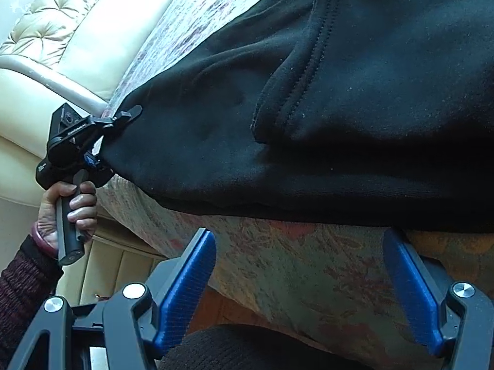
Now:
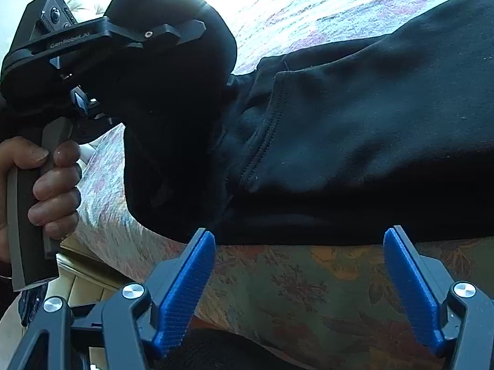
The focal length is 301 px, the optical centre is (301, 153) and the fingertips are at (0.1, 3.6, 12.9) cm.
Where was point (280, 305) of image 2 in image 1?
[334, 301]
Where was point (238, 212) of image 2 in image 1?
[278, 169]
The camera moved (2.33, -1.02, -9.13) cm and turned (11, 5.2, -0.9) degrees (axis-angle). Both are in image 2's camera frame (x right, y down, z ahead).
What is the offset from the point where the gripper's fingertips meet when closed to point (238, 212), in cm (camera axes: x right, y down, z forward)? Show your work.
In image 1: (278, 169)
Lens distortion: too large to triangulate
Estimated depth: about 24.3 cm
Right of the camera: about -5.3 cm
Down from the camera: about 5.0 cm
From the fingertips = (right, down, depth) - fingertips = (-5.3, 5.0, 24.3) - (0.1, 3.6, 12.9) = (-5.4, 1.4, 11.4) cm
Would closing now pinch that exact spot? no
